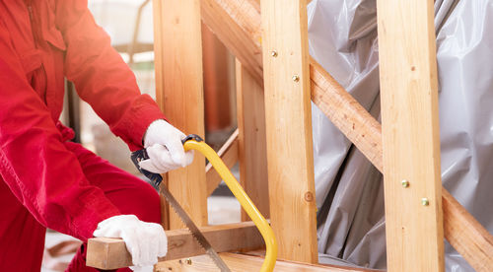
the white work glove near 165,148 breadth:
11 cm.
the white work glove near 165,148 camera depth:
186 cm.
